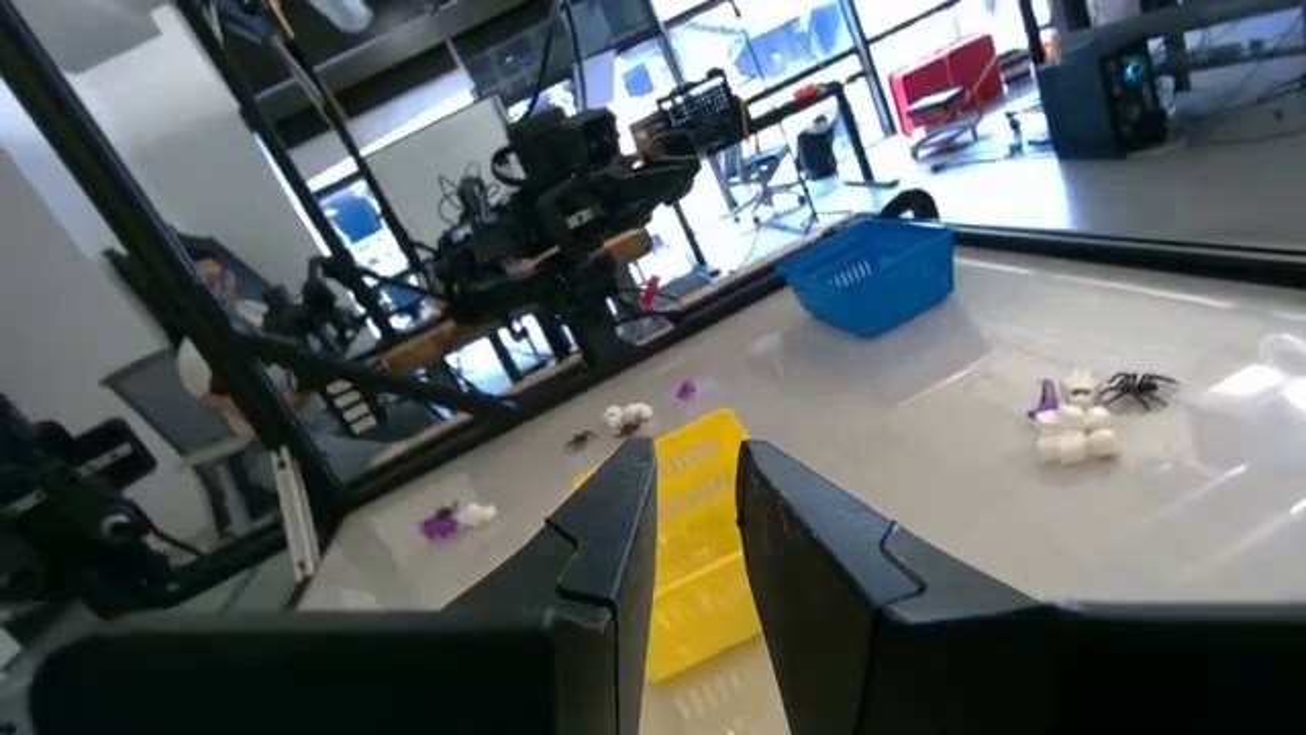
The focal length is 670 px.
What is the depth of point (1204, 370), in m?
0.345
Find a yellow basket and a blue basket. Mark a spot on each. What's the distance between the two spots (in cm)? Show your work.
Yellow basket: at (705, 613), depth ≈ 30.0 cm
Blue basket: at (868, 276), depth ≈ 54.0 cm
Difference in the image plane ≈ 23.8 cm
Depth difference = 54.0 − 30.0 = 24.0 cm
Straight-line distance = √(difference in the image plane² + depth difference²) = √(23.8² + 24.0²) = 33.8 cm
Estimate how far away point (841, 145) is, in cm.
380.9
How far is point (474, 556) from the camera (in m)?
0.514
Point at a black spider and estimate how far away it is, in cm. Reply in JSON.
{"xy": [1127, 384], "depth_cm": 35.7}
